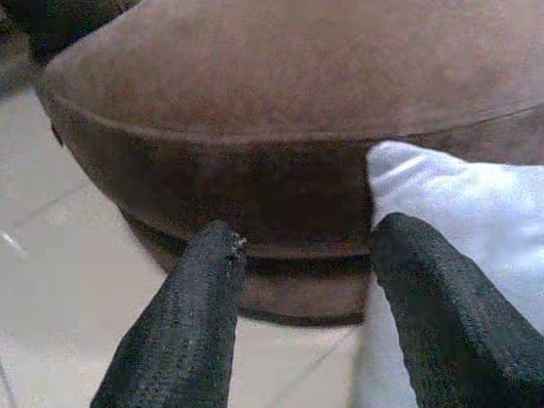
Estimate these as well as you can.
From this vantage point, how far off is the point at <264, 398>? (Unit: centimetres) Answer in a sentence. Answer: The distance from the camera to the point at <264, 398> comes out to 52 cm.
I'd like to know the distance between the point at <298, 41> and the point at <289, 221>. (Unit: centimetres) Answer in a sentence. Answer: The point at <298, 41> and the point at <289, 221> sit about 14 cm from each other.
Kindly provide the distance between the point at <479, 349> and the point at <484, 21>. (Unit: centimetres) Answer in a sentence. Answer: In the real scene, the point at <479, 349> and the point at <484, 21> are separated by 31 cm, point to point.
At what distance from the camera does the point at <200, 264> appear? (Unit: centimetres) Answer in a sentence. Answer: The range from the camera to the point at <200, 264> is 8 cm.
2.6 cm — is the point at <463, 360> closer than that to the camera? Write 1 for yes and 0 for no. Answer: 0
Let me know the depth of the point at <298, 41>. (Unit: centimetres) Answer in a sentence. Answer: The point at <298, 41> is at a depth of 31 cm.
